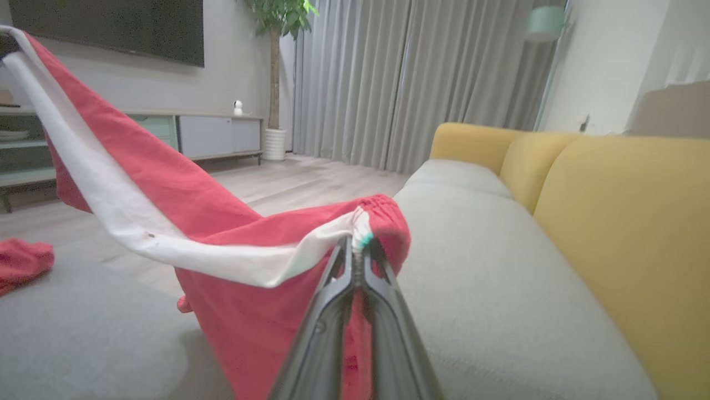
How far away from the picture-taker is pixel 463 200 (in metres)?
1.049

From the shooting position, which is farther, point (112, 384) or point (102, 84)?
point (102, 84)

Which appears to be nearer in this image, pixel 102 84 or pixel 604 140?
pixel 604 140

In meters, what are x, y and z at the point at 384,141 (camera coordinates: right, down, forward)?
(0.373, -1.036, 3.503)

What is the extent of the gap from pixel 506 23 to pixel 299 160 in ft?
8.789

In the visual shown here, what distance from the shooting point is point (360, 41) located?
324.7cm

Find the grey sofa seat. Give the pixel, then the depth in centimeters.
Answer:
(500, 289), 48.2 centimeters

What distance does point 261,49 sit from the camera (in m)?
2.959

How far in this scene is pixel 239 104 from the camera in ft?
8.800

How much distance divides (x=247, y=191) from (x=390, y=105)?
7.107ft

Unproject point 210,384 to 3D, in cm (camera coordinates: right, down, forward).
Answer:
(-13.5, 15.1, 25.0)

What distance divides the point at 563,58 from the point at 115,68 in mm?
3525

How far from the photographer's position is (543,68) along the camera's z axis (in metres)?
2.708

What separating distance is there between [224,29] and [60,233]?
2.231 m

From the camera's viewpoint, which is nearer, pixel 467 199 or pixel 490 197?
pixel 467 199

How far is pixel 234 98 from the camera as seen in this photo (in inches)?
108.57

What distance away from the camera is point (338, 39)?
10.933 feet

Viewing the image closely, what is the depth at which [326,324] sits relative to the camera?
68 mm
